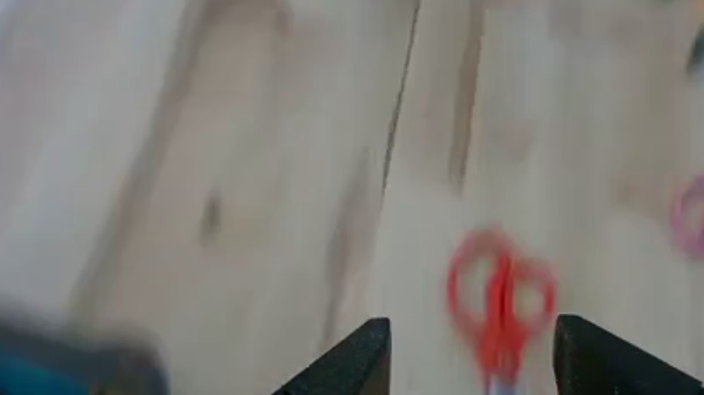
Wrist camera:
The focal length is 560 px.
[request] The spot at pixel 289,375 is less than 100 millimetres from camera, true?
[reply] no
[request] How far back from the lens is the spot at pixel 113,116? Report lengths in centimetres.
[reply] 32.3 centimetres
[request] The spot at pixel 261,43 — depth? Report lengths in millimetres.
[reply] 355 millimetres
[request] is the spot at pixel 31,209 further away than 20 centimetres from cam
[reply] yes
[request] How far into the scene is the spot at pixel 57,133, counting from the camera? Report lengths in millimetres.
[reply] 317 millimetres
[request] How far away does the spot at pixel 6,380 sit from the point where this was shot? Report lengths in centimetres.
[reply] 24.1 centimetres
